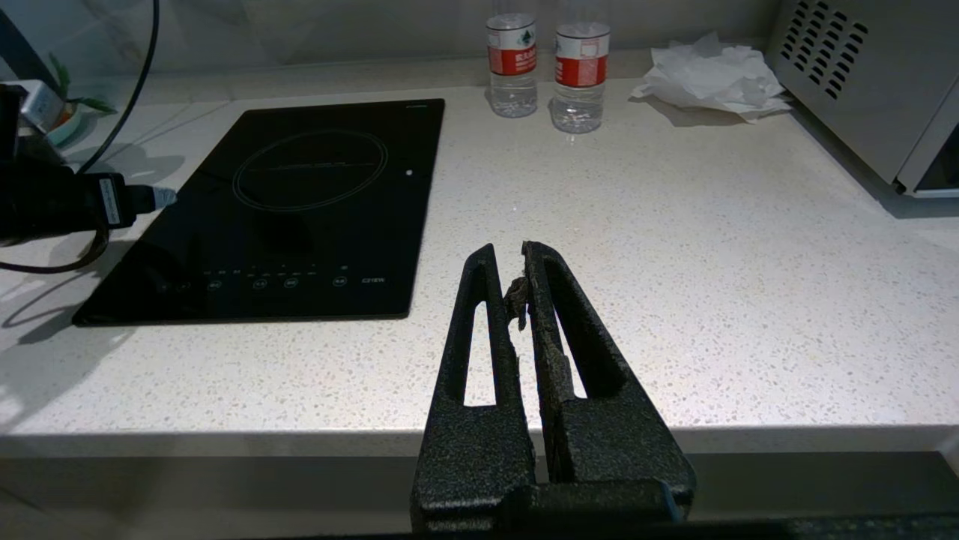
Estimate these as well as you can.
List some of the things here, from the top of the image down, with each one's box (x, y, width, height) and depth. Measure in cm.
1. clear plastic water bottle: [551, 0, 59, 134]; 54.3 cm
2. clear plastic water bottle: [486, 0, 51, 118]; 58.4 cm
3. silver microwave oven: [766, 0, 193, 197]; 46.7 cm
4. crumpled white paper: [632, 32, 158, 91]; 63.9 cm
5. black induction cooktop: [73, 100, 371, 226]; 52.0 cm

